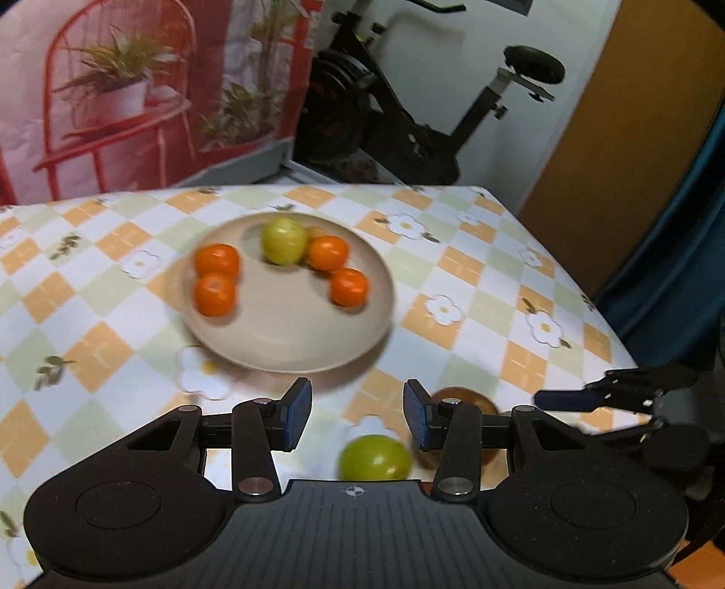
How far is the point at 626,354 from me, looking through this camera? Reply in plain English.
It's about 379mm away.

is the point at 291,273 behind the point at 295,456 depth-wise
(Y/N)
Y

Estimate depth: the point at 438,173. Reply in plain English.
That's 1144mm.

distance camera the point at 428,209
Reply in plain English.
About 485mm.

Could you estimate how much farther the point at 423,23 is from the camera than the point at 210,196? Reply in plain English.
615mm behind.

